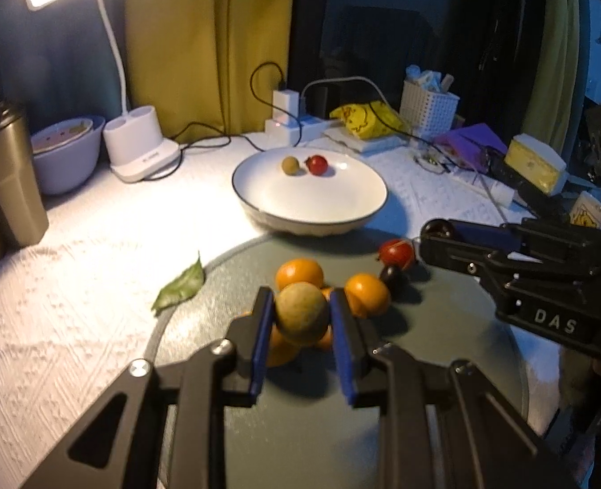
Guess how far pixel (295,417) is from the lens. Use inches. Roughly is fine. 6
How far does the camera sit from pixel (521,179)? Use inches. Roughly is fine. 15
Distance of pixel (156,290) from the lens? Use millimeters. 207
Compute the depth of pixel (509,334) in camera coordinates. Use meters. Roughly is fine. 0.20
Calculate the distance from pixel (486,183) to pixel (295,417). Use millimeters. 428
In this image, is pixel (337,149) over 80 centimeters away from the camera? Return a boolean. False
